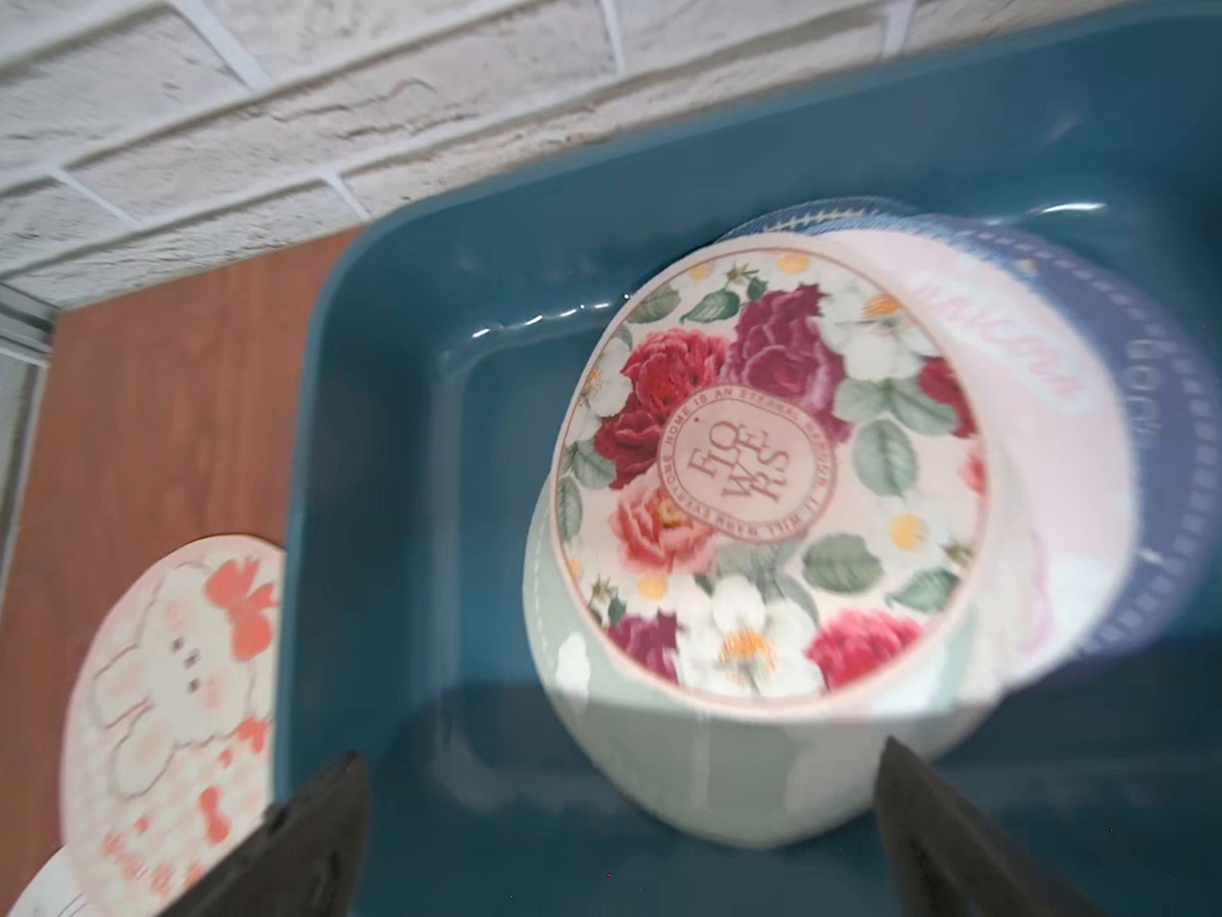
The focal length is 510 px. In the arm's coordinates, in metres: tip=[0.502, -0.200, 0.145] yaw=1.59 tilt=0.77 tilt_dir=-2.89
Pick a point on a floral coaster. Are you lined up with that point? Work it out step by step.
Floral coaster: pixel (167, 733)
Where the gripper would land, going straight down: (690, 692)
Error right in the picture ≈ -0.275 m
Error up in the picture ≈ -0.028 m
Picture right, in the arm's axes = (cos(yaw), sin(yaw)) = (cos(1.59), sin(1.59)) = (-0.019, 1.000)
Picture up, in the arm's axes = (-sin(yaw), cos(yaw)) = (-1.000, -0.019)
Move = error right * picture right + error up * picture up = -0.275 * (-0.019, 1.000) + (-0.028) * (-1.000, -0.019) = (0.033, -0.274) m
Goal = tip + move = (0.502, -0.200) + (0.033, -0.274) = (0.535, -0.474) m
Length of the move = sqrt(0.033^2 + (-0.274)^2) = 0.276 m
Lined up (within 0.02 m)? 0.276 >= 0.02, so no
